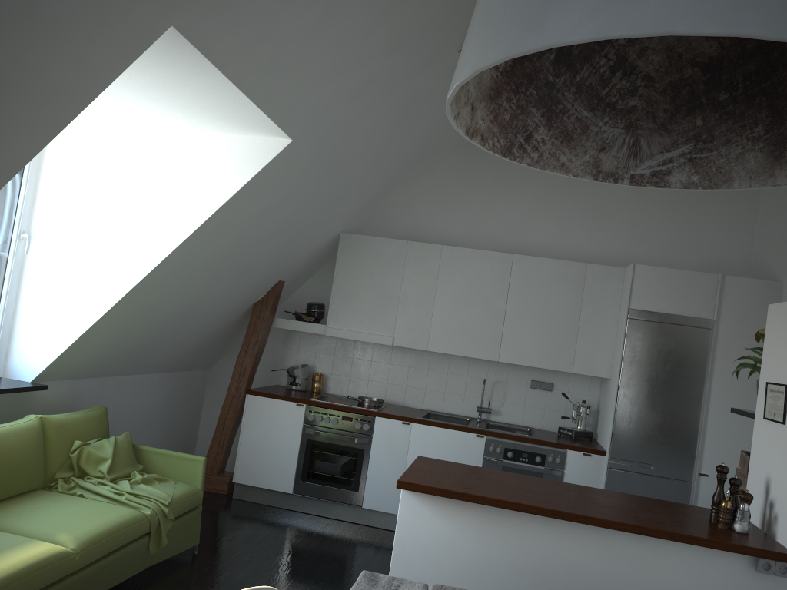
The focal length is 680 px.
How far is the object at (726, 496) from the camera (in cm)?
319.8
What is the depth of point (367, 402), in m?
5.878
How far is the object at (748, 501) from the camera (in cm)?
312.8
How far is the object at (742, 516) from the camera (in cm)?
306.3
